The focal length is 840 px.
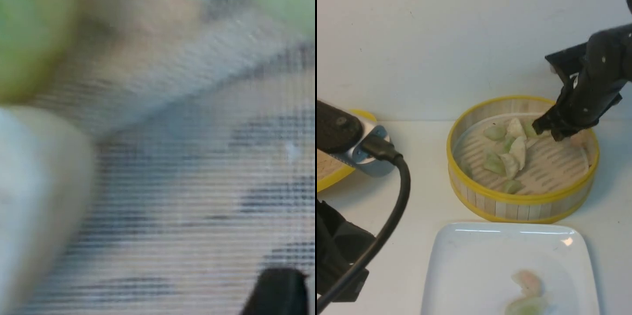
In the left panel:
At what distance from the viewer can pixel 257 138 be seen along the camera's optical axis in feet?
0.562

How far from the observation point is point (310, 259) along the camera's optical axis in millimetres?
170

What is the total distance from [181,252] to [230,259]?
1.0 centimetres

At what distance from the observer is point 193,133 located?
0.173 meters

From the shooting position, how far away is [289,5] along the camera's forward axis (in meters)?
0.153

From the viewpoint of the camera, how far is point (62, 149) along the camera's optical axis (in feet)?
0.513

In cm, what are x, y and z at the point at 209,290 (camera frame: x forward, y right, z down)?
(17.3, 1.0, 2.7)

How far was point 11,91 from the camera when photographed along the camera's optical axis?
165mm

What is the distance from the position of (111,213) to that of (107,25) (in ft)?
0.124

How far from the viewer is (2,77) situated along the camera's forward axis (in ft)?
0.529

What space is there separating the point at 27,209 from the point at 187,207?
1.42 inches

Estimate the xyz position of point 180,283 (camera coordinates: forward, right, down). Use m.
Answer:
(0.174, 0.005, 0.025)

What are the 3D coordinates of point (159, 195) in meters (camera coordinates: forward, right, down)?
(0.174, 0.000, 0.008)

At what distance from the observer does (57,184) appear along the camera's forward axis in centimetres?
15.5

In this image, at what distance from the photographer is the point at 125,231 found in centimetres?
17.5

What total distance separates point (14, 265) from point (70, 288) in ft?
0.072
